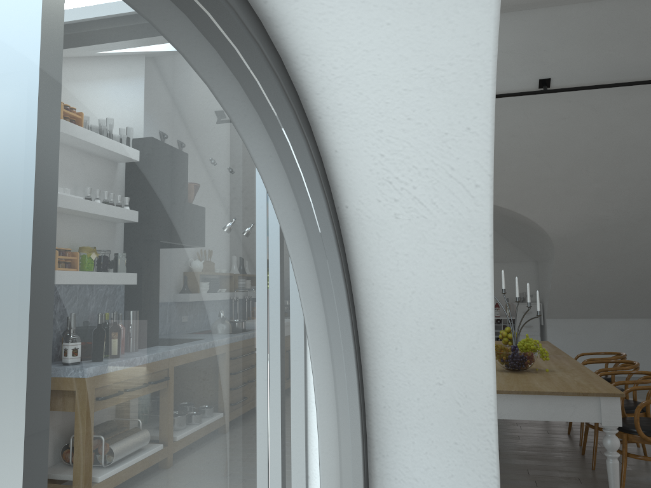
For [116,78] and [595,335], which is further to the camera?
[116,78]

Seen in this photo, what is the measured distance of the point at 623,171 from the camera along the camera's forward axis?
268 inches

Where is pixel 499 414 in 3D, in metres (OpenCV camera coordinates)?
(1.12, 1.21, 3.62)

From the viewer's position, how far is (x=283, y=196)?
1492 centimetres

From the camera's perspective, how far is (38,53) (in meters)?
15.4

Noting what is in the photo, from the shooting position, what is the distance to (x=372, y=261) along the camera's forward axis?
3.38ft

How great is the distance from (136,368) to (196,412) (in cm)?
444

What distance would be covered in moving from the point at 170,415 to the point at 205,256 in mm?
9020

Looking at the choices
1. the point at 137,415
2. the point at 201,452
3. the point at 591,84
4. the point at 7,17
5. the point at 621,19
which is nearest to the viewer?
the point at 621,19

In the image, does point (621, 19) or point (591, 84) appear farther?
point (591, 84)

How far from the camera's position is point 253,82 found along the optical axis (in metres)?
14.9

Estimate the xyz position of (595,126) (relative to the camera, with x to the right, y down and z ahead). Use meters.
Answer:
(3.07, -1.14, 6.40)

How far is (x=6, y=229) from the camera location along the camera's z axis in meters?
15.7

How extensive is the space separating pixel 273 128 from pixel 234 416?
1937 centimetres

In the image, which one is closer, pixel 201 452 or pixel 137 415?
pixel 201 452

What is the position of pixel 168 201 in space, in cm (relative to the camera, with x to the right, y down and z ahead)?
(-923, -149, 3318)

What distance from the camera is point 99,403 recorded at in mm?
31412

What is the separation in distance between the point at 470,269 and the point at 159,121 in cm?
3446

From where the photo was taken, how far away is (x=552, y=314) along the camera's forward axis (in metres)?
9.16

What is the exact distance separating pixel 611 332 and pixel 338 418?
19.3ft

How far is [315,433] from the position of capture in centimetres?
1307

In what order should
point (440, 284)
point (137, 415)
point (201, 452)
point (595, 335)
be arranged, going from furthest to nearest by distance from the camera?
point (137, 415), point (201, 452), point (595, 335), point (440, 284)

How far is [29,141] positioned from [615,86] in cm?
1506
